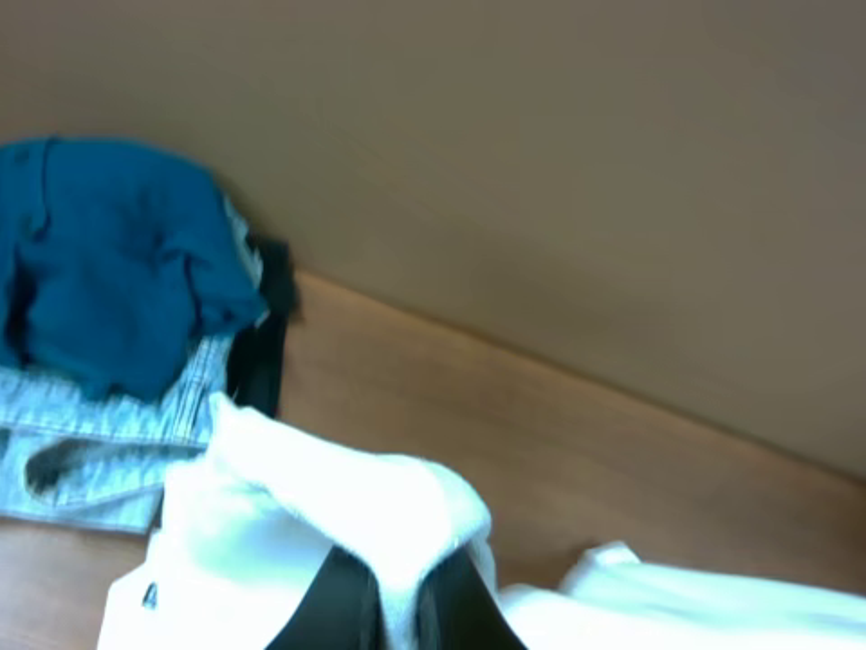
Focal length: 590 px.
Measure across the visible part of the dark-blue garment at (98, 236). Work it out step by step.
Actual span ~ 18.1 cm
Edges: (53, 367), (131, 144)
Span in the image = sqrt((131 - 53)**2 + (367 - 144)**2) = 236 px
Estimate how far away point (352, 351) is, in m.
0.586
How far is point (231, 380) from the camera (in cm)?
49.4
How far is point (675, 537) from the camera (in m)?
0.588
